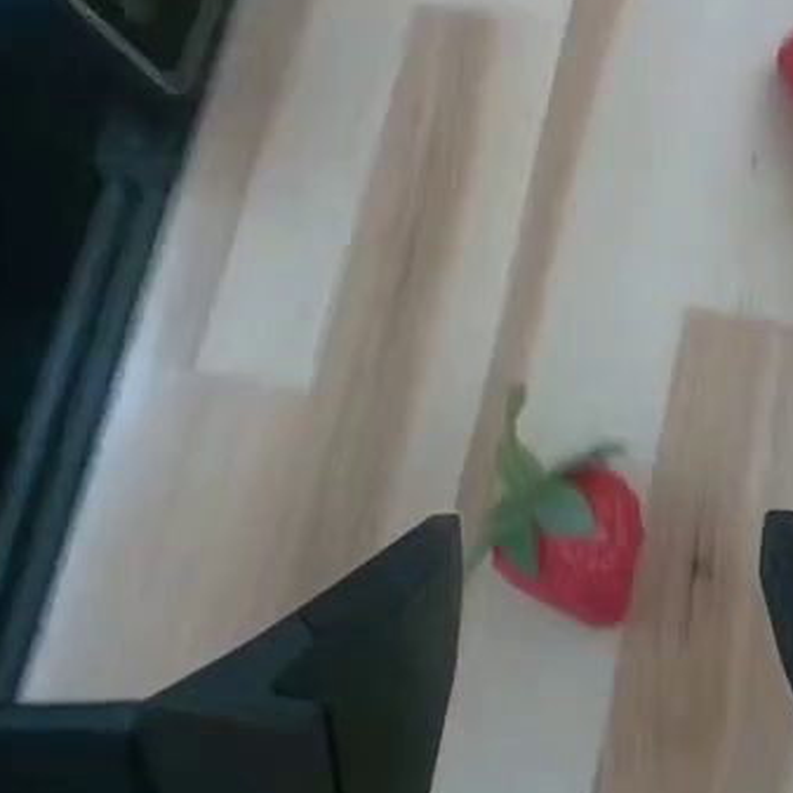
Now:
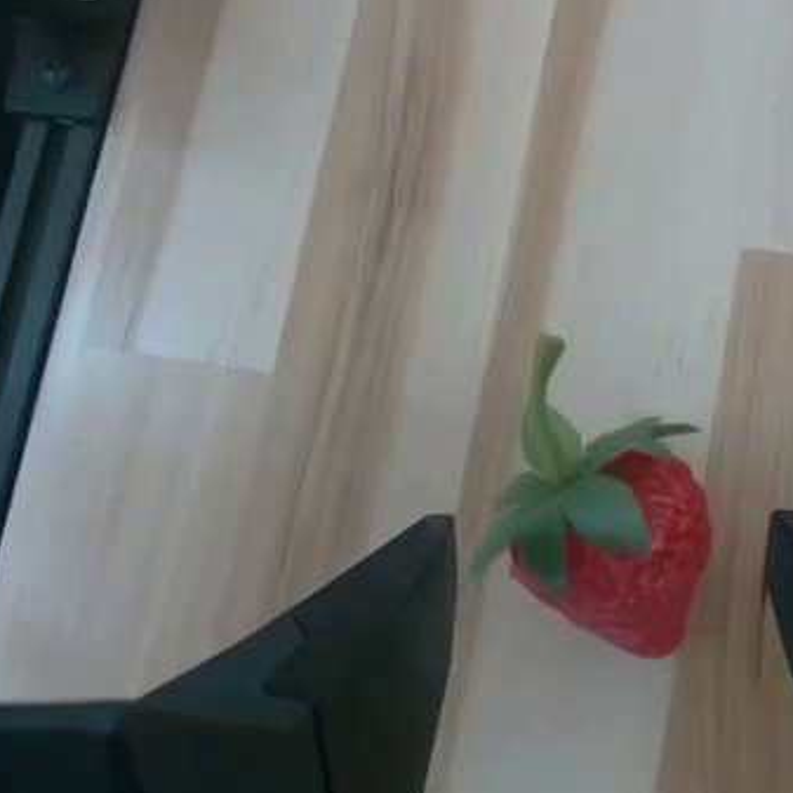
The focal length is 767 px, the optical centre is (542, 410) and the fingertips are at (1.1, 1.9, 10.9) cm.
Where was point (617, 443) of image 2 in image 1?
[573, 461]
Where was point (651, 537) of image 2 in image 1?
[598, 531]
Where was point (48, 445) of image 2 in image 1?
[119, 449]
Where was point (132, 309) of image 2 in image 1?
[195, 335]
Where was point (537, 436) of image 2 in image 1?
[510, 460]
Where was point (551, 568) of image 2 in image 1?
[522, 558]
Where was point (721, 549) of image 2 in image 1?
[661, 541]
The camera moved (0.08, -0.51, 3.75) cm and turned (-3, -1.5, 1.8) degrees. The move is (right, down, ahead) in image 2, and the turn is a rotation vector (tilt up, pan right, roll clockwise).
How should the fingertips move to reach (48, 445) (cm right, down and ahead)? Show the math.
Same point in image 1: (119, 449)
Lens distortion: small
With the camera's turn undone = (119, 449) rotated by (3, 1.5, -1.8) degrees = (146, 421)
Disparity in x = 146 - 48 = 98 px
Pixels from centre = 146 - 542 = -396 px
Depth = (focal length × move right - pixels from centre × move ahead) / disparity = (767 × 0.08 - (-396) × 3.75) / 98 = (61.36 - (-1485)) / 98 = 1546.36 / 98 = 15.8 cm
Right of the camera = (x - centre x) × depth / focal length = (48 - 542) × 15.8 / 767 = -10.2 cm
Down from the camera = (y - centre y) × depth / focal length = (445 - 410) × 15.8 / 767 = 0.7 cm
From the fingertips = (right, down, depth) - fingertips = (-10.2, 0.7, 15.8) - (1.1, 1.9, 10.9) = (-11.3, -1.2, 4.9) cm
Between the fingers? no
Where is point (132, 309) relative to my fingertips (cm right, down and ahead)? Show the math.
Same point in image 1: (195, 335)
Lens distortion: small
With the camera's turn undone = (195, 335) rotated by (3, 1.5, -1.8) degrees = (214, 306)
Disparity in x = 214 - 132 = 82 px
Pixels from centre = 214 - 542 = -328 px
Depth = (focal length × move right - pixels from centre × move ahead) / disparity = (767 × 0.08 - (-328) × 3.75) / 82 = (61.36 - (-1230)) / 82 = 1291.36 / 82 = 15.7 cm
Right of the camera = (x - centre x) × depth / focal length = (132 - 542) × 15.7 / 767 = -8.4 cm
Down from the camera = (y - centre y) × depth / focal length = (309 - 410) × 15.7 / 767 = -2.1 cm
From the fingertips = (right, down, depth) - fingertips = (-8.4, -2.1, 15.7) - (1.1, 1.9, 10.9) = (-9.5, -4.0, 4.8) cm
Between the fingers? no
